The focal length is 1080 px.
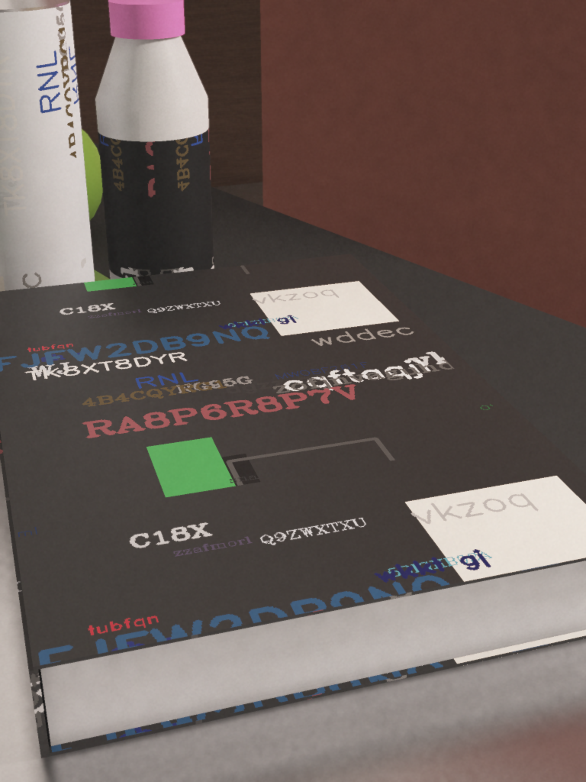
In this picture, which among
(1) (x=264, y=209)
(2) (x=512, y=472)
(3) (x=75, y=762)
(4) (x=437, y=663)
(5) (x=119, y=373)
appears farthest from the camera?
(1) (x=264, y=209)

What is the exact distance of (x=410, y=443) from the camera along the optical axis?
0.317 meters

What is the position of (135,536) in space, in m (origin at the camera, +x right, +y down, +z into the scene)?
(-0.040, 0.037, 0.274)

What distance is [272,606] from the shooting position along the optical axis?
249mm

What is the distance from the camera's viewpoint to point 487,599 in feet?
0.869

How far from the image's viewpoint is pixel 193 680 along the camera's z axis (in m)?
0.248

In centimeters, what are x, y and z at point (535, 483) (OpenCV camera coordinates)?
(6.7, 2.5, 29.7)

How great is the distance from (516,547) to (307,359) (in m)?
0.122

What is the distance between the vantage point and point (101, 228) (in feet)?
1.930

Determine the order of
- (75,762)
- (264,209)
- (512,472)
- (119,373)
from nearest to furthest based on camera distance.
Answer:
(75,762), (512,472), (119,373), (264,209)

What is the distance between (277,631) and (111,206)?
259 mm

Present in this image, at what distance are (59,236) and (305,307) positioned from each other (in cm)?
10.6

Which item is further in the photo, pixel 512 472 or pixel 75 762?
pixel 512 472

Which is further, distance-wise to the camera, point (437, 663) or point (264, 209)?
point (264, 209)

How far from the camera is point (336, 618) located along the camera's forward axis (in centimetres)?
25.3

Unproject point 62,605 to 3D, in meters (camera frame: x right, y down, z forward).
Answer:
(-0.053, 0.049, 0.249)

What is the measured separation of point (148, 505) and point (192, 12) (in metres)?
3.215

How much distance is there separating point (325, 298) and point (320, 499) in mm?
145

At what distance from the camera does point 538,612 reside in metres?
0.272

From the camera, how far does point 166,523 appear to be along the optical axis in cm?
28.0

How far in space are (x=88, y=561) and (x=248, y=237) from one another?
33.5cm

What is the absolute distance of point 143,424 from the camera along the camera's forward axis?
1.074ft
